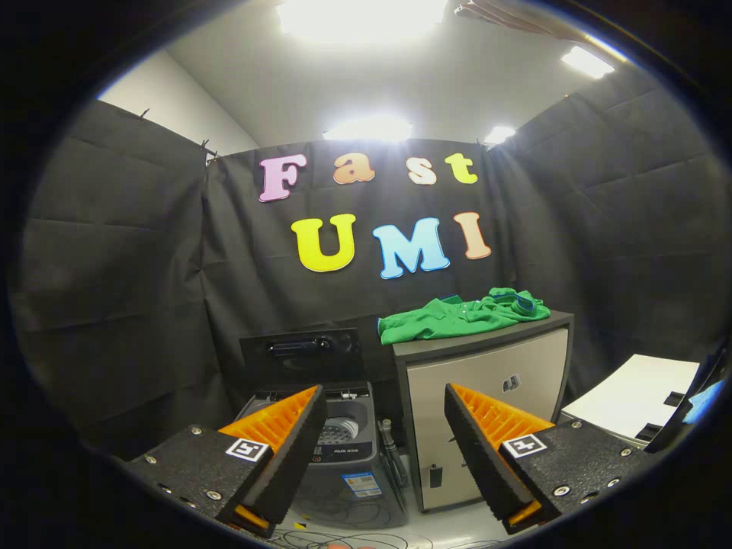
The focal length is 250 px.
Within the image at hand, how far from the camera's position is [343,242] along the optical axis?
48.20 inches

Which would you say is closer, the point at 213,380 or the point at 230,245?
the point at 213,380

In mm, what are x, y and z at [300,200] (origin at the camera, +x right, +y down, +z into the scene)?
(-350, -442, 1230)

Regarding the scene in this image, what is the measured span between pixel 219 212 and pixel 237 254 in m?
0.28

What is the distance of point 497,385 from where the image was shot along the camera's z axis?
13.19 inches

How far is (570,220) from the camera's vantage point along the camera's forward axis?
32.47 inches

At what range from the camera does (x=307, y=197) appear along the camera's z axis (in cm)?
124.1

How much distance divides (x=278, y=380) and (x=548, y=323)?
0.71 metres

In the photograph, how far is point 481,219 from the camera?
4.108 feet

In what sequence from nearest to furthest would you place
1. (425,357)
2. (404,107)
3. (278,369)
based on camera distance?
1. (425,357)
2. (278,369)
3. (404,107)

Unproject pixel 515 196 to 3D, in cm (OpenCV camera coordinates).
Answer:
(82.3, -51.9, 116.1)

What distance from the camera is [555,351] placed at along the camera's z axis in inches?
13.20

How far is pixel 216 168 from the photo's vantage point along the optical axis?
3.695 feet

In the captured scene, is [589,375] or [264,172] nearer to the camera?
[589,375]

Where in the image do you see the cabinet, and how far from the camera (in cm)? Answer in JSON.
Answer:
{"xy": [488, 380], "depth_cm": 33.6}

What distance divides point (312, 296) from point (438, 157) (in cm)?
120.8

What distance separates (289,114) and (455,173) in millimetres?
1804

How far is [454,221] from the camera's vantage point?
1252 mm
